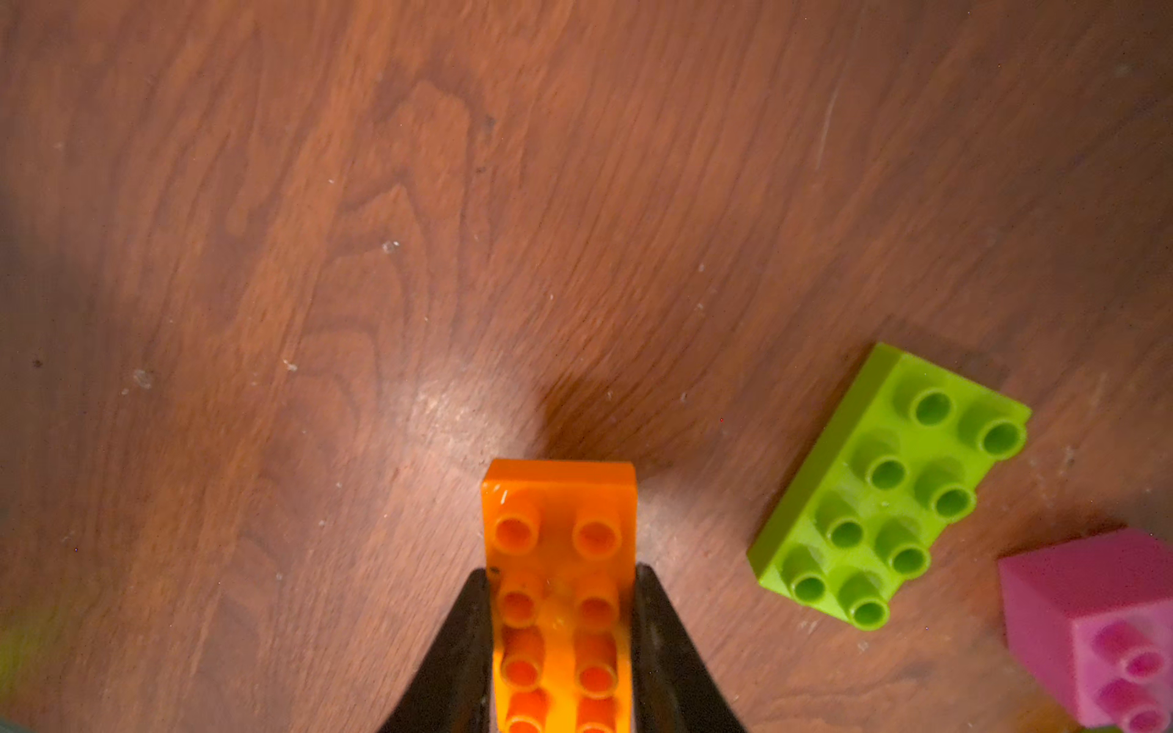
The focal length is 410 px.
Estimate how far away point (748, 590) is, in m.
0.119
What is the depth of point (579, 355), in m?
0.104
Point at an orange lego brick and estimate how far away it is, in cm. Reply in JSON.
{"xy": [559, 507], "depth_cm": 8.2}
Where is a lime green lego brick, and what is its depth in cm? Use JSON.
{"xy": [918, 431], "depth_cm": 9.3}
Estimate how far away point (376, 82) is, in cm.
9.2
